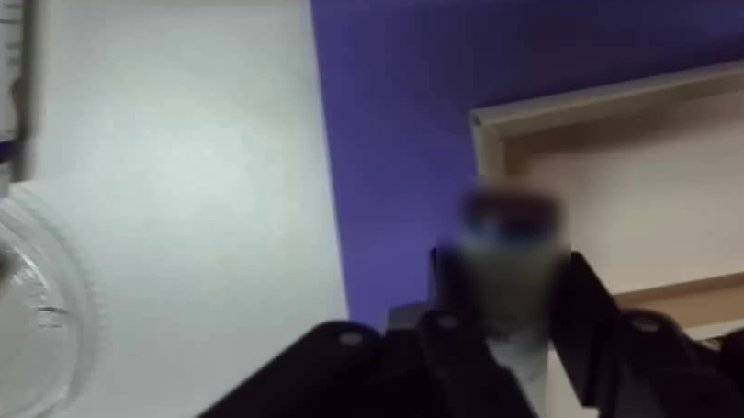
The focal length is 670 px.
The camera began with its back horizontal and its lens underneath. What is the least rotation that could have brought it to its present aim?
about 19 deg
